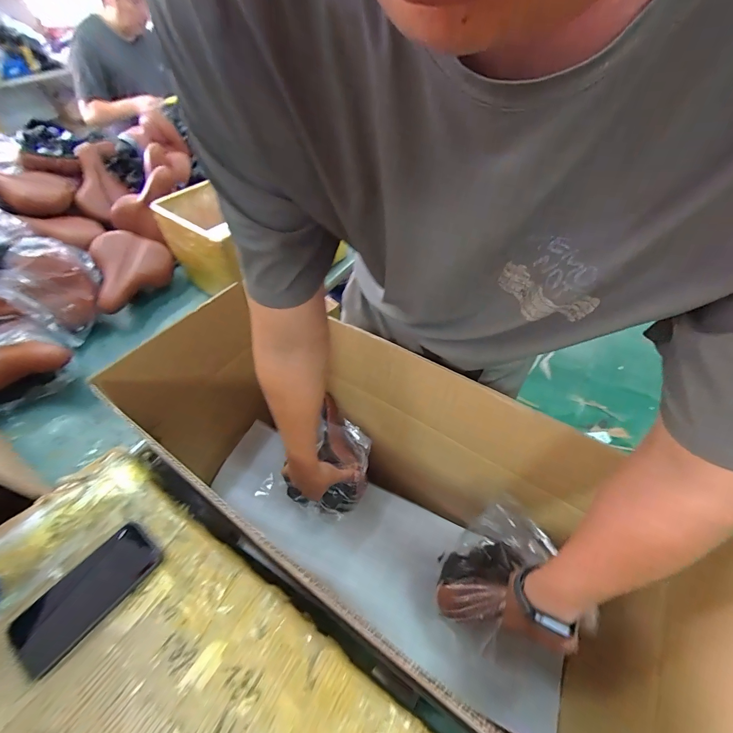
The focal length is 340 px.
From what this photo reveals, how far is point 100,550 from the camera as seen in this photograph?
0.47m

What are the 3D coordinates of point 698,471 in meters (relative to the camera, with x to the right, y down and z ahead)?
(0.267, 0.085, 0.276)

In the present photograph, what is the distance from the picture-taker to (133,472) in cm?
54.4

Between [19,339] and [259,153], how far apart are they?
853mm

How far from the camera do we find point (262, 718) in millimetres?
372

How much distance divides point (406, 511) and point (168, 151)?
1290 millimetres

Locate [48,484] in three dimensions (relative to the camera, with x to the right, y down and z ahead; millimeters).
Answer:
(-553, 205, 597)

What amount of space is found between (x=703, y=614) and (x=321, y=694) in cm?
43.6

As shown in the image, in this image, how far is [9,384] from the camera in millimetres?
727

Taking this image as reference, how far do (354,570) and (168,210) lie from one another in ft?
3.05

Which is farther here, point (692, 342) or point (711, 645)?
point (711, 645)

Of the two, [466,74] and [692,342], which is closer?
[466,74]

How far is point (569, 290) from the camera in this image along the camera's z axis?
0.870ft

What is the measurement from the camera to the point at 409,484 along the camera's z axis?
2.653 feet

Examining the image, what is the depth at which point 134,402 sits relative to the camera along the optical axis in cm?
56.8

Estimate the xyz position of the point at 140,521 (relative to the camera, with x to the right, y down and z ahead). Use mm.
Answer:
(-329, 225, 499)

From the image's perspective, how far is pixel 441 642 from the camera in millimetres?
630

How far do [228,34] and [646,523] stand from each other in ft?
1.58

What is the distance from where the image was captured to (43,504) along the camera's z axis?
1.643 feet

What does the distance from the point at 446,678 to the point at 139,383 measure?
0.72 metres

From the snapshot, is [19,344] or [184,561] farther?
[19,344]

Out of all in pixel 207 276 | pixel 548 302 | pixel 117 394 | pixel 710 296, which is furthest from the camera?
pixel 207 276

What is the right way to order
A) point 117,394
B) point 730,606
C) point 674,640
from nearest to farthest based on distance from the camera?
point 730,606
point 674,640
point 117,394
